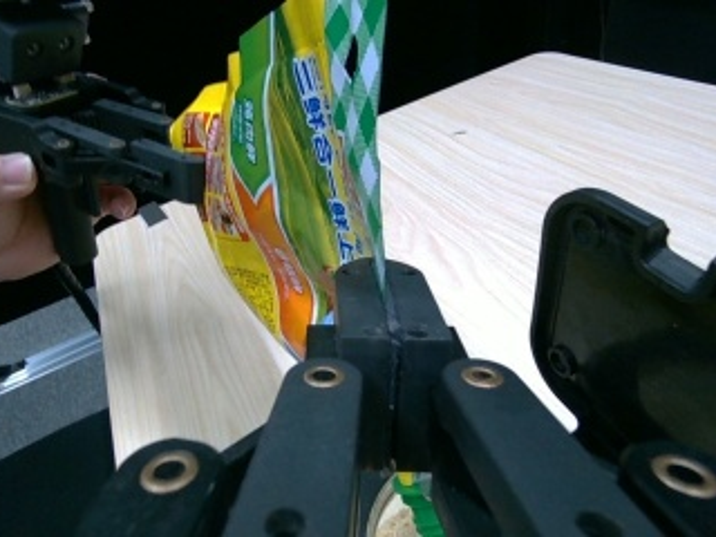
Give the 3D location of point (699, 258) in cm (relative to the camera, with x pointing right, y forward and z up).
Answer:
(21.4, 31.5, 0.6)

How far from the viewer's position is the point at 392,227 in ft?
1.313

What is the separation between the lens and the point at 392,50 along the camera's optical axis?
1.388 metres

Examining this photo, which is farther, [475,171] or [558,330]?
[475,171]

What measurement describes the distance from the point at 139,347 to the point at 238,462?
1.033ft

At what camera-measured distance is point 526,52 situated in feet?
4.763

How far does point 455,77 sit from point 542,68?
1004 millimetres

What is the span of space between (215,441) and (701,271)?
24.9cm

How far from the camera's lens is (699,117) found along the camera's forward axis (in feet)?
1.458

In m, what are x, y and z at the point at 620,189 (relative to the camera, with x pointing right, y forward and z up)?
(0.202, 0.384, 0.061)

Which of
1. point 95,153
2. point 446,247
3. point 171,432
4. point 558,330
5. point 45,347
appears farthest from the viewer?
point 45,347

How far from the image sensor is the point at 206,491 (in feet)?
0.173

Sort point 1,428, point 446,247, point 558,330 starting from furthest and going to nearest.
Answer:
point 1,428, point 446,247, point 558,330

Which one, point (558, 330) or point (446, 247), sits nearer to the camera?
point (558, 330)

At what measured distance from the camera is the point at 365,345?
0.260 ft

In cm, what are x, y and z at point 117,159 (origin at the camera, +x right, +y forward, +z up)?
(-11.2, 21.9, 5.0)

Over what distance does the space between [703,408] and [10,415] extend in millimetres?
1416

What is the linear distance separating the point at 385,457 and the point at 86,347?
1401 mm

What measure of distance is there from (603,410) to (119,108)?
0.267 m

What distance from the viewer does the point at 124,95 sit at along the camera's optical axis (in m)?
0.270

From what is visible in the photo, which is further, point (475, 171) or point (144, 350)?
point (475, 171)

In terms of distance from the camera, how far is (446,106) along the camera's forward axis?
0.562 metres

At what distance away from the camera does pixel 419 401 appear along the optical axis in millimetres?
81
